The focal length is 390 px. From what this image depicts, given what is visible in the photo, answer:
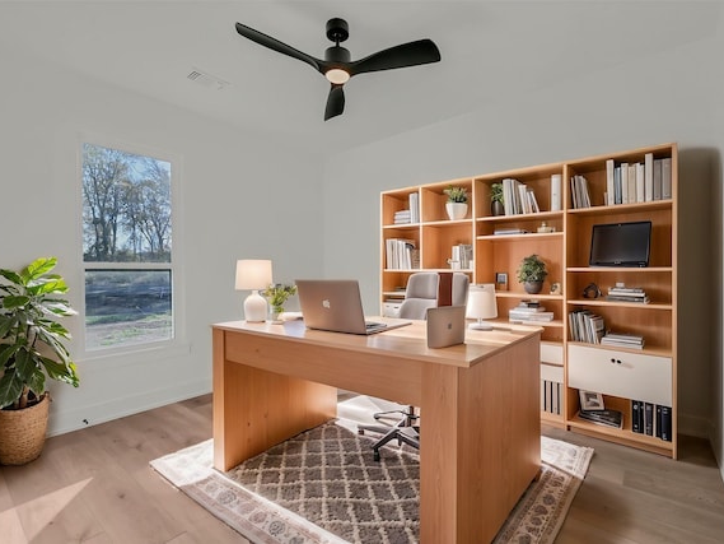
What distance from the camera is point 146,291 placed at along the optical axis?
3382 millimetres

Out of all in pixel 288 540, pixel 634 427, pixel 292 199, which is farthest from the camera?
pixel 292 199

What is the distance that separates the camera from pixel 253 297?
2359mm

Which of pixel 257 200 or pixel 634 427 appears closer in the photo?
pixel 634 427

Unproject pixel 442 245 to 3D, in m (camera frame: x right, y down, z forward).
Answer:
(0.78, -0.26, 3.76)

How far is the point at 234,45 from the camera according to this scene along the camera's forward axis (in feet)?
8.24

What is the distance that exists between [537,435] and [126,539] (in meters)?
1.97

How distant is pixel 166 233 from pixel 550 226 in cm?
326

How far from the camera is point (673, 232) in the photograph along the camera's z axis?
2.28 meters

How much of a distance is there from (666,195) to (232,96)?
10.6 ft

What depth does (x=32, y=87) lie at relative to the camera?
270 cm

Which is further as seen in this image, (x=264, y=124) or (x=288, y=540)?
(x=264, y=124)

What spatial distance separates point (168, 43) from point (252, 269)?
5.13ft

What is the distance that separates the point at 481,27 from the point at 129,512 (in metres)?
3.19

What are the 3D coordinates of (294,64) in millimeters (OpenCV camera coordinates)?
(-472, -1460, 2737)

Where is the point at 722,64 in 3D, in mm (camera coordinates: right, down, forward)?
(2156, -1241, 2271)

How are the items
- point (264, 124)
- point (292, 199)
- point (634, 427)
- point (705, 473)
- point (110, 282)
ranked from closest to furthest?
point (705, 473)
point (634, 427)
point (110, 282)
point (264, 124)
point (292, 199)

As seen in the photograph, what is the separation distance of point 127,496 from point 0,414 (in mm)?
1028

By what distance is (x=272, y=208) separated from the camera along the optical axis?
14.0 ft

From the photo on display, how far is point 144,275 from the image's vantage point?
11.0 feet

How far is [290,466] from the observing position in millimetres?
2233

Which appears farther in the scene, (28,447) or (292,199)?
(292,199)

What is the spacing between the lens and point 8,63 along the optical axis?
260cm
